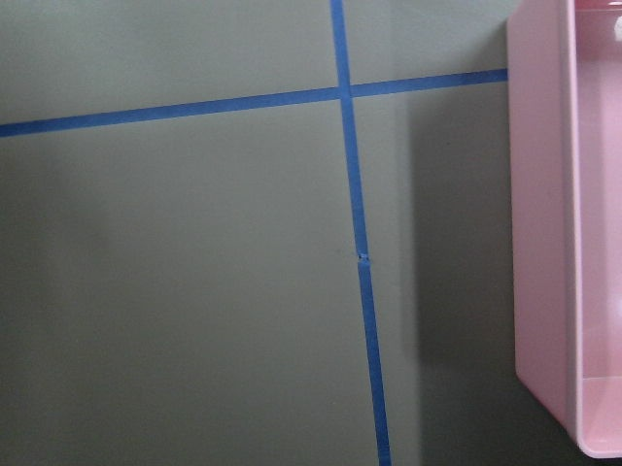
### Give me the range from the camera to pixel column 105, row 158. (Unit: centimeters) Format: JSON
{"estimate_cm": 35.7}

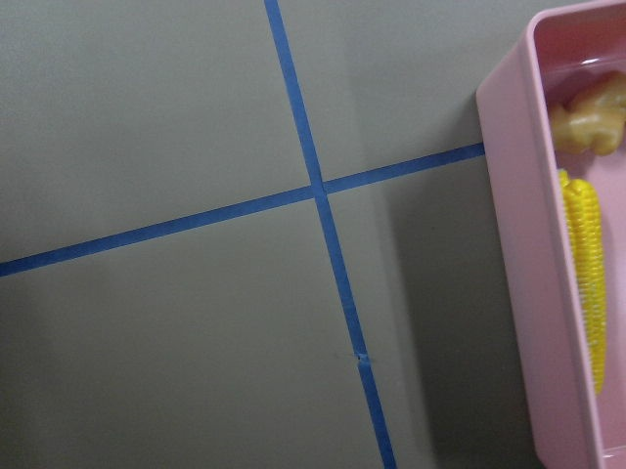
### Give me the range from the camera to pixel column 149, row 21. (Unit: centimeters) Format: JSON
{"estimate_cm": 33.4}

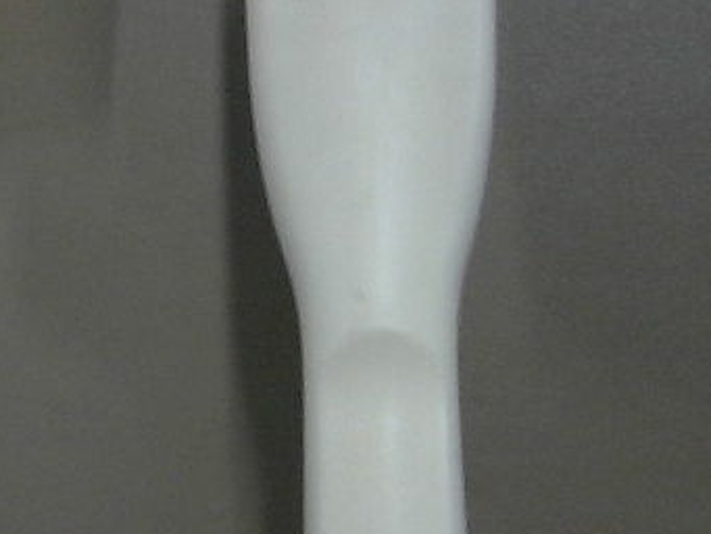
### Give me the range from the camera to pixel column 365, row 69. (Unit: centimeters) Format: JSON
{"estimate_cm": 13.6}

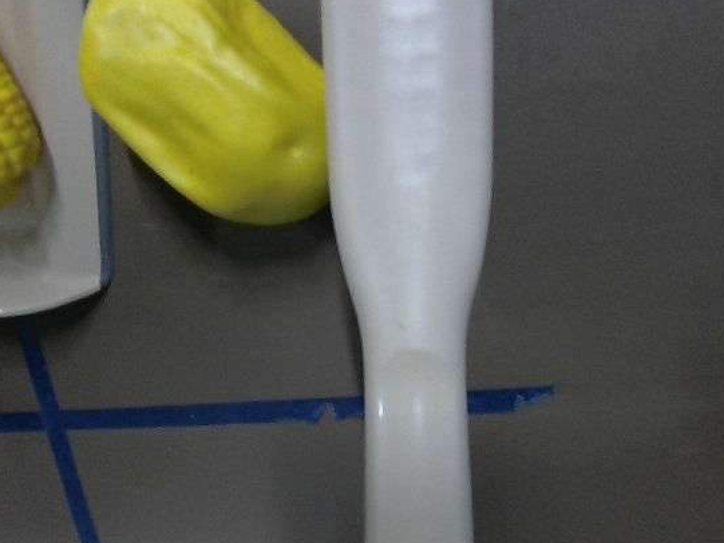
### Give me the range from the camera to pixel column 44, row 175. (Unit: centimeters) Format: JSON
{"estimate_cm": 23.6}

